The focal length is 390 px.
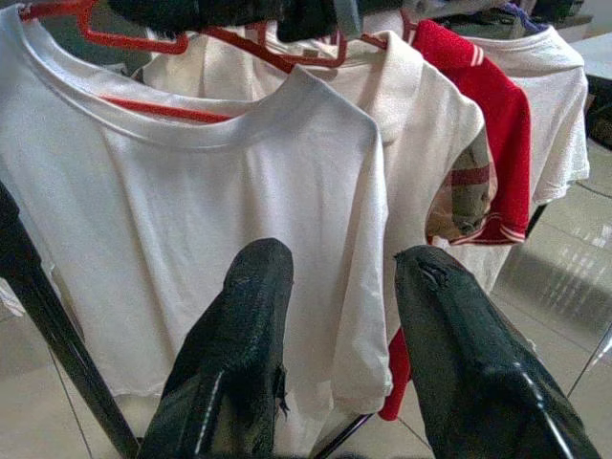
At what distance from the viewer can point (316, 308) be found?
385 millimetres

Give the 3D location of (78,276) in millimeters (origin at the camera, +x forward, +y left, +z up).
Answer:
(386, 227, -45)

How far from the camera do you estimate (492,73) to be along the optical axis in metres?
0.374

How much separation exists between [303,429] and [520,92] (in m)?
0.480

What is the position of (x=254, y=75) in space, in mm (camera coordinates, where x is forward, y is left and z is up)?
(349, 48, 140)

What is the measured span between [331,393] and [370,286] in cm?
19.5

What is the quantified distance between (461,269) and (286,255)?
0.041m

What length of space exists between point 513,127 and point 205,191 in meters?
0.315

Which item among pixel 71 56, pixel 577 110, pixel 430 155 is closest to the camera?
pixel 71 56

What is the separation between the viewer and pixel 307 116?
27.8 cm

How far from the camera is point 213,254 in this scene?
35.6cm

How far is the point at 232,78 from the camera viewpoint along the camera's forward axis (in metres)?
0.346

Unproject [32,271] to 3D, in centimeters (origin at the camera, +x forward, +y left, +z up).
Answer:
(28.9, 20.4, -2.9)

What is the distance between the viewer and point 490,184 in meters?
0.402

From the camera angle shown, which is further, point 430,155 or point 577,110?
point 577,110

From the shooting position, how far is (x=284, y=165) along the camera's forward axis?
0.300m

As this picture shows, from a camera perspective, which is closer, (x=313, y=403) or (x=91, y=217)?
(x=91, y=217)

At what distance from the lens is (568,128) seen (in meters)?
0.548

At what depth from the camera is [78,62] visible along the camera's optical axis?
274mm

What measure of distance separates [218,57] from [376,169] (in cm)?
17.1

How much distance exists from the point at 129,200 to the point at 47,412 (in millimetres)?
800

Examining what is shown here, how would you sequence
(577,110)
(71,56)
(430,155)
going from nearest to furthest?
(71,56) → (430,155) → (577,110)

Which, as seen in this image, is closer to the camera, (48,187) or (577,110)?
(48,187)
